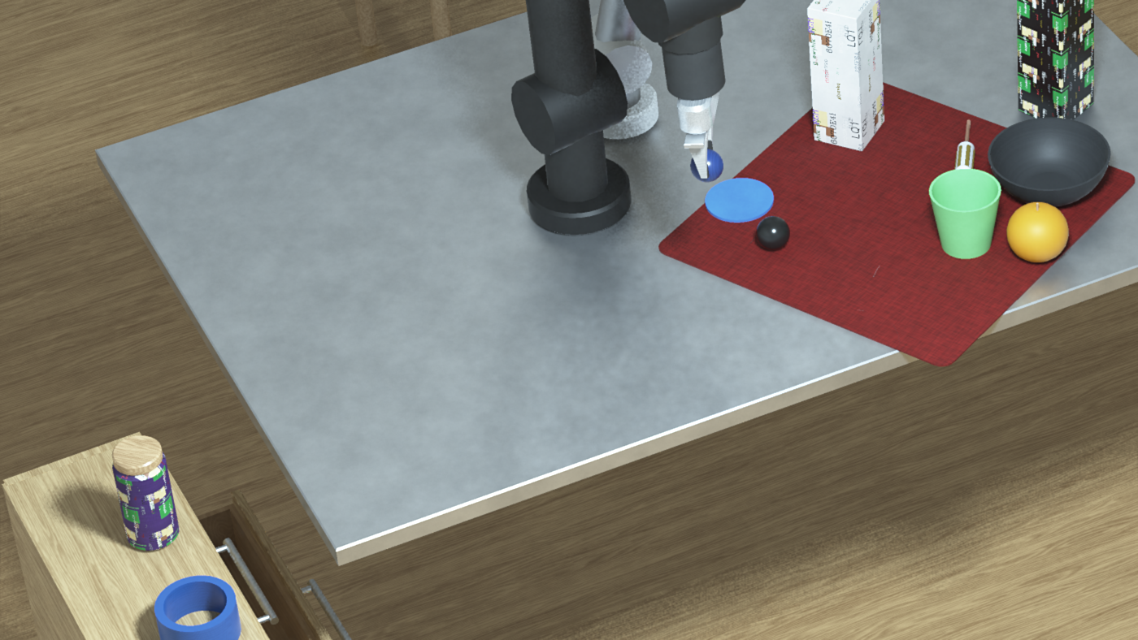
Prompt: would the coaster be more than 0.2 m across
Return a boolean.
Response: False

Prompt: distance from camera to the box at column 846, row 71?
Response: ~5.00 m.

